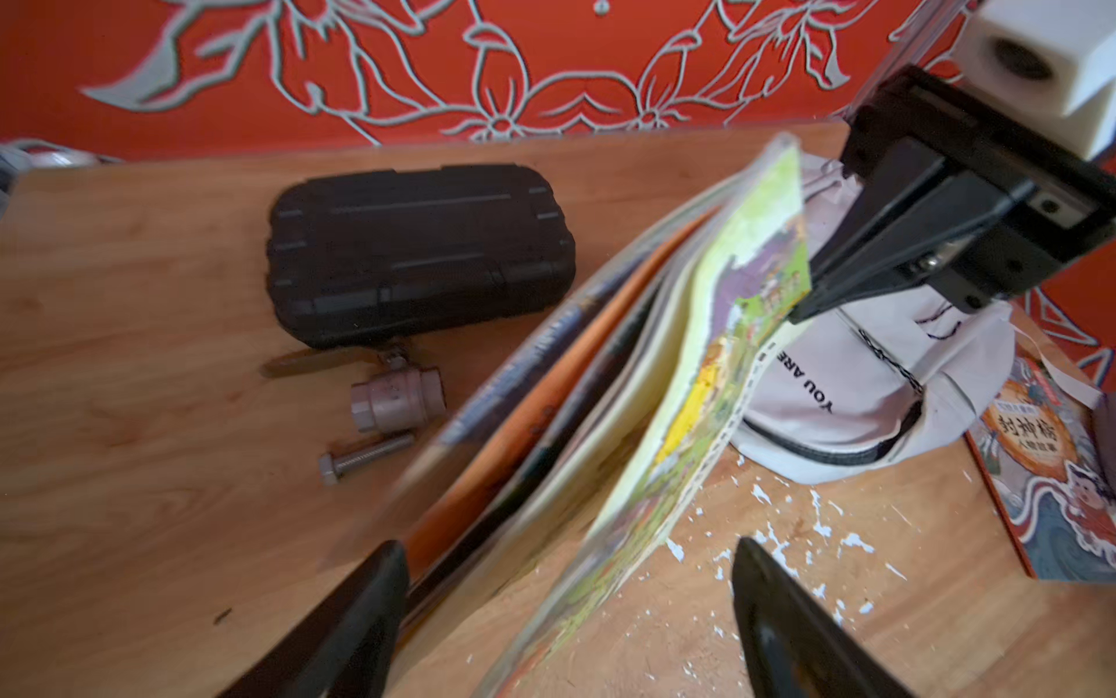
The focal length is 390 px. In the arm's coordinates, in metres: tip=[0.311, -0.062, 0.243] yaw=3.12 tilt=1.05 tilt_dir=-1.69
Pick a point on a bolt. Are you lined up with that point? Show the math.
Bolt: at (350, 461)
Where the gripper would land, going straight down: (516, 591)
Error right in the image ~ -0.129 m
Error up in the image ~ 0.077 m
Image right, in the arm's axes = (cos(yaw), sin(yaw)) = (cos(3.12), sin(3.12)) = (-1.000, 0.022)
Image up, in the arm's axes = (-sin(yaw), cos(yaw)) = (-0.022, -1.000)
Move = error right * image right + error up * image up = -0.129 * (-1.000, 0.022) + 0.077 * (-0.022, -1.000) = (0.127, -0.080) m
Goal = tip + move = (0.311, -0.062) + (0.127, -0.080) = (0.438, -0.142) m
Distance to move = sqrt(0.127**2 + (-0.080)**2) = 0.150 m
Lined up (within 0.02 m)? 0.150 >= 0.02, so no
